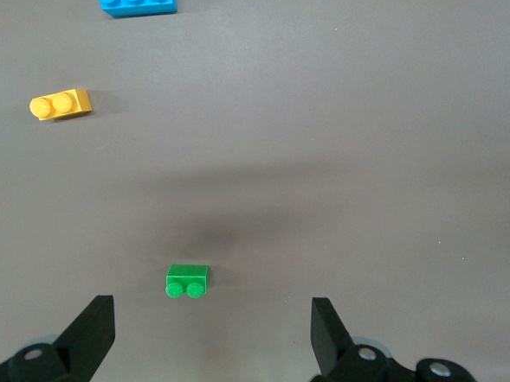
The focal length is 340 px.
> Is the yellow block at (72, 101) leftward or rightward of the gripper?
Left
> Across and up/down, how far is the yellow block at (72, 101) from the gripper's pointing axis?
8.5 in left / 5.6 in up
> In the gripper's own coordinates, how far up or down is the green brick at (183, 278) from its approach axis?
5.1 in down
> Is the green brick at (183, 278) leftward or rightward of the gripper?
Left
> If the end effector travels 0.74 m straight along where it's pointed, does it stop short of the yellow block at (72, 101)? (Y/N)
N
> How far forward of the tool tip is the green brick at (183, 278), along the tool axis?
14.1 in
